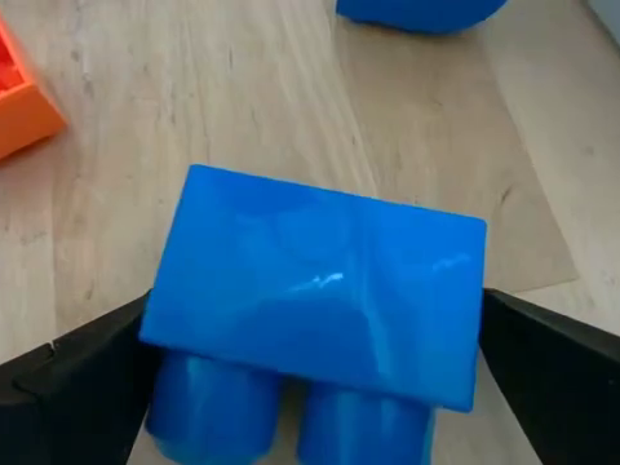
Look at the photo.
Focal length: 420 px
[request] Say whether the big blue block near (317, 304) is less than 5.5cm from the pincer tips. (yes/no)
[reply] Yes.
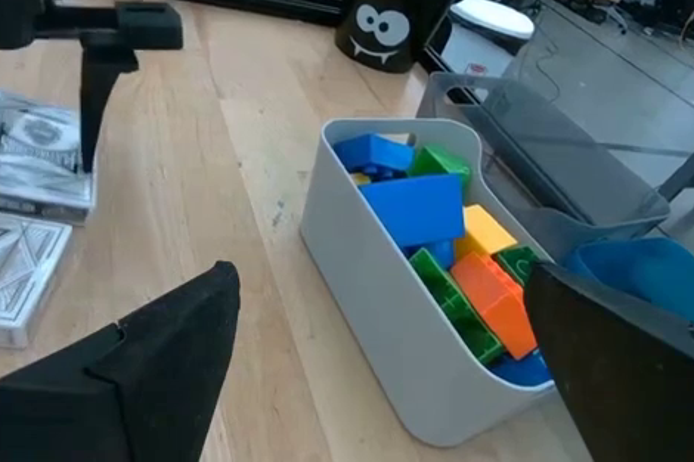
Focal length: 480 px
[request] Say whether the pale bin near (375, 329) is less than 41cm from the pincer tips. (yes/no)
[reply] Yes.
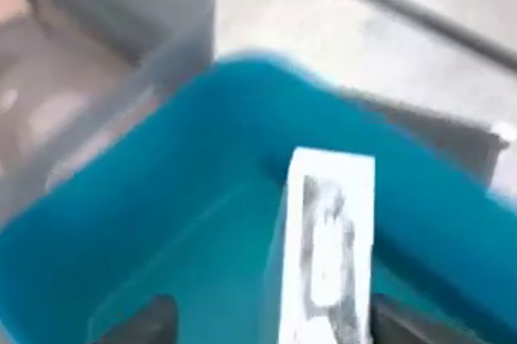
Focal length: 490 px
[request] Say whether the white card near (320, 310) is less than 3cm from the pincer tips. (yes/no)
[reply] Yes.
